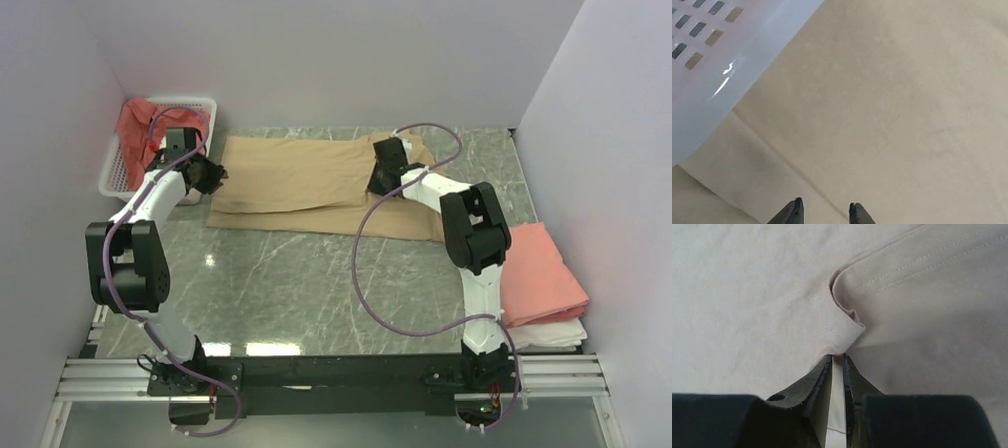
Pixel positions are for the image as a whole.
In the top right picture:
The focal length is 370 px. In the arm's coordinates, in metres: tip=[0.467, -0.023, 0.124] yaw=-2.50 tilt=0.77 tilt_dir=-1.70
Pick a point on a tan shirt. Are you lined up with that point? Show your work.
Tan shirt: at (915, 108)
Where the gripper would land if lowered straight down: (736, 143)
Offset right in the image ≈ 0.151 m
Offset up in the image ≈ 0.008 m
Image right, in the arm's axes = (cos(yaw), sin(yaw)) = (cos(-2.50), sin(-2.50)) = (-0.801, -0.598)
Image up, in the arm's axes = (-sin(yaw), cos(yaw)) = (0.598, -0.801)
Move = offset right · image right + offset up · image up = 0.151 · (-0.801, -0.598) + 0.008 · (0.598, -0.801) = (-0.116, -0.097) m
New position = tip + move = (0.467, -0.023) + (-0.116, -0.097) = (0.351, -0.120) m
Distance to move = √((-0.116)² + (-0.097)²) = 0.151 m
Lined up (within 0.02 m)? 0.151 ≥ 0.02, so no
